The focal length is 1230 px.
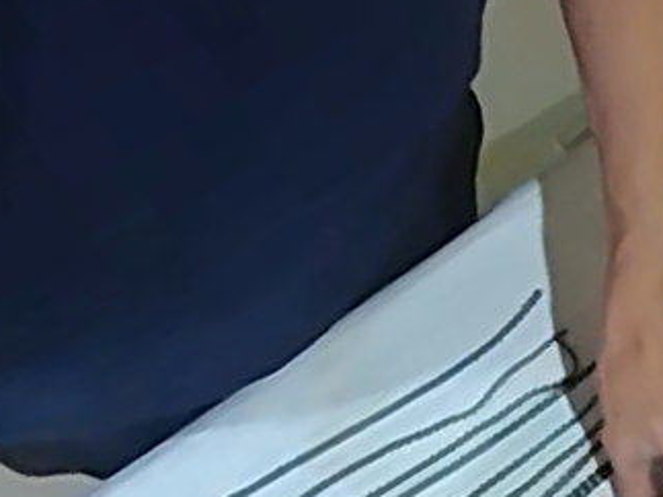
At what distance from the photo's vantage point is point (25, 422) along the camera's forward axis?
0.613 meters

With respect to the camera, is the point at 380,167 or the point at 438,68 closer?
the point at 438,68

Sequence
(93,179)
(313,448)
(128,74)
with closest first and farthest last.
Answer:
(128,74)
(93,179)
(313,448)

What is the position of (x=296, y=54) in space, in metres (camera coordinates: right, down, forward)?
(-0.011, -0.060, 0.386)

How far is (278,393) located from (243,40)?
0.364 m

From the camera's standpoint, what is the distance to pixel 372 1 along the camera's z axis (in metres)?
0.386

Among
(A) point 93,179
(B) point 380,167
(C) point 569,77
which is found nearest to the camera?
(A) point 93,179

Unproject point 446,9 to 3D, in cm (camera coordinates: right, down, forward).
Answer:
(3.9, -8.2, 41.8)

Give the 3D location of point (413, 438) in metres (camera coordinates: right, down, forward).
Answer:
(0.046, 0.106, 0.688)

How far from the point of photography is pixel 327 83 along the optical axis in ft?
1.346

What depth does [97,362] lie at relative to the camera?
544 millimetres

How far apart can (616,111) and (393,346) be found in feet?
0.814

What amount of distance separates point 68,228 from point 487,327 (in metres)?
0.330

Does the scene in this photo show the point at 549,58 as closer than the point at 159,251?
No

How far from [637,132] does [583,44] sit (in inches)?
1.67

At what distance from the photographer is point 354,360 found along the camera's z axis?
70.5 centimetres

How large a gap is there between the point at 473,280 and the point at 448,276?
1.5 cm

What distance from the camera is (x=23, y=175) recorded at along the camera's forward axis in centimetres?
38.6

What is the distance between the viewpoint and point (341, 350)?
70.7 centimetres

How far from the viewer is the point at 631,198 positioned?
519 mm

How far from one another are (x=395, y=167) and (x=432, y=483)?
224mm

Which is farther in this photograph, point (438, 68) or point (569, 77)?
point (569, 77)

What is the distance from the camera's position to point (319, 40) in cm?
38.6
